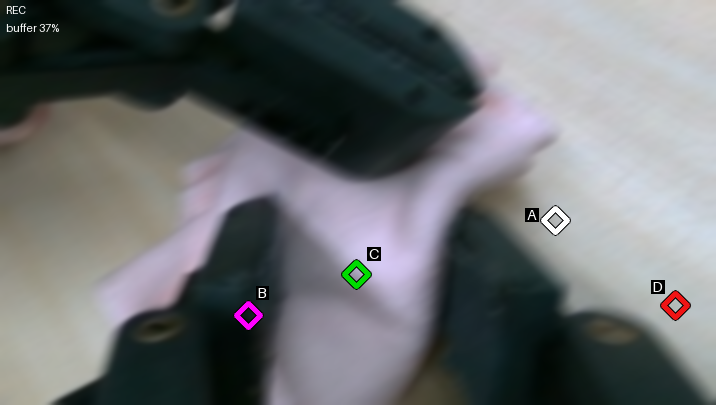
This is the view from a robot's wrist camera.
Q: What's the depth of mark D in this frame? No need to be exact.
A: about 0.10 metres
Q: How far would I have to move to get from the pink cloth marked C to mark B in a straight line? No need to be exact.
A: about 0.02 metres
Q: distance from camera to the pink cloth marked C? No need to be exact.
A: about 0.08 metres
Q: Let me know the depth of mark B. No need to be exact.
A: about 0.07 metres
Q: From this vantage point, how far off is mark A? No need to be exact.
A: about 0.11 metres
